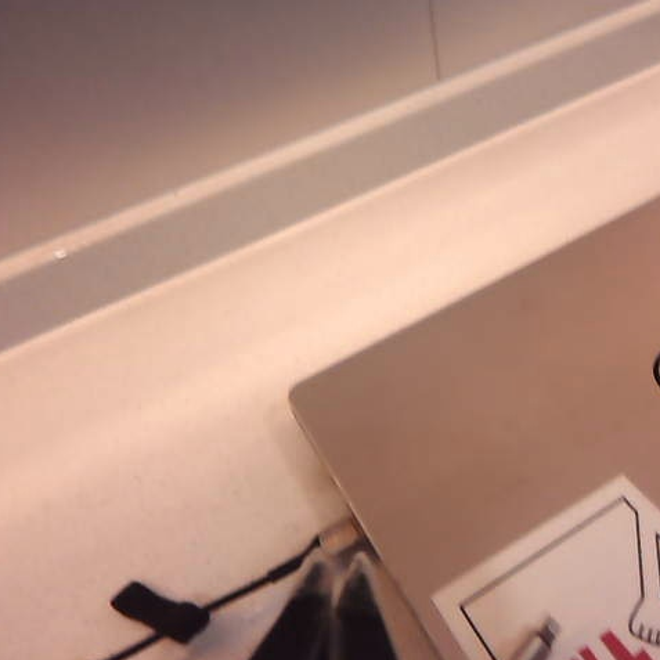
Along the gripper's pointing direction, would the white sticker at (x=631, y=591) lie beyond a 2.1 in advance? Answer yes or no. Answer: yes
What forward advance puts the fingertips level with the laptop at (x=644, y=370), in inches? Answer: 7.1 in
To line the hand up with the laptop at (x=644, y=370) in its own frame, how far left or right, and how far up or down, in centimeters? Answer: right 12.1 cm; down 7.5 cm
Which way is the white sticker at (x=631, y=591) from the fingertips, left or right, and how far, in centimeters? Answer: right 9.0 cm
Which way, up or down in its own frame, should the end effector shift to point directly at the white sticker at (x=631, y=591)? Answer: down
